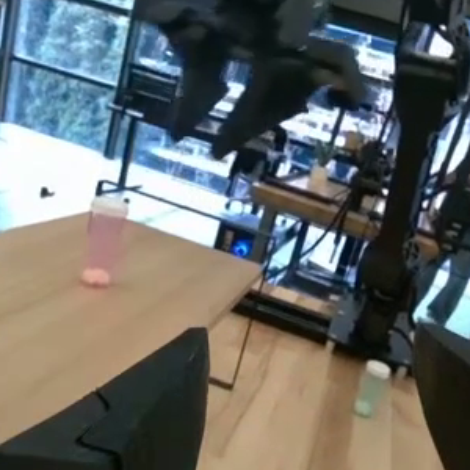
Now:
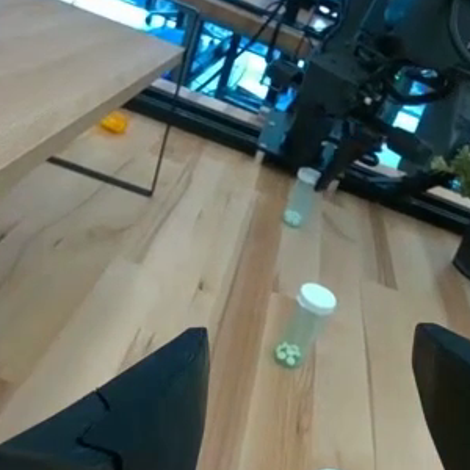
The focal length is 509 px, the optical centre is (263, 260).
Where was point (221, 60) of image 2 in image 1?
[293, 239]
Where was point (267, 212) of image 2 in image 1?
[338, 402]
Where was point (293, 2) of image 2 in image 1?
[357, 192]
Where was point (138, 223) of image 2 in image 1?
[221, 417]
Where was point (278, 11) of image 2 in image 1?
[344, 200]
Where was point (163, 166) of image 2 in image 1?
[244, 360]
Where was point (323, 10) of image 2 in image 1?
[385, 197]
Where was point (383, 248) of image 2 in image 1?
hidden
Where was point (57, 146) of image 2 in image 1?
hidden
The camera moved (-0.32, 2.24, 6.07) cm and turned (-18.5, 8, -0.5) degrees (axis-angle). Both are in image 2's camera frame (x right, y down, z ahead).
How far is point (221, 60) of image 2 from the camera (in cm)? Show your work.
Same point in image 1: (293, 239)
Lens distortion: small
With the camera's turn undone = (293, 239) rotated by (18.5, -8, 0.5) degrees = (222, 66)
Shift in y = 66 - 60 = 6 px, too small to triangulate
Depth ≈ 280.1 cm
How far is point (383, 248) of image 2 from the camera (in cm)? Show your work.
Same point in image 1: hidden, so can't triangulate
Depth ≈ 60.7 cm
